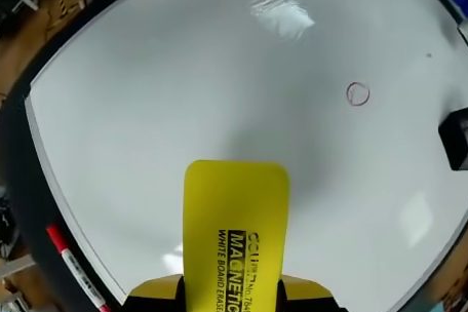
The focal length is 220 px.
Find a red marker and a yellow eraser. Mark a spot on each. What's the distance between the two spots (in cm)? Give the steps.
Red marker: pixel (92, 293), depth ≈ 19.9 cm
Yellow eraser: pixel (236, 207), depth ≈ 9.0 cm
Offset in the image plane ≈ 20.9 cm
Depth offset = 19.9 - 9.0 = 10.9 cm
Straight-line distance = sqrt(offset in the image plane^2 + depth offset^2) = sqrt(20.9^2 + 10.9^2) = 23.6 cm
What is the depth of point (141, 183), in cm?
19.9
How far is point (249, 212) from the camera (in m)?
0.090
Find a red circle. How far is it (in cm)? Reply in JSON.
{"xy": [354, 86], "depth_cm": 19.0}
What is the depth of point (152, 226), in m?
0.199
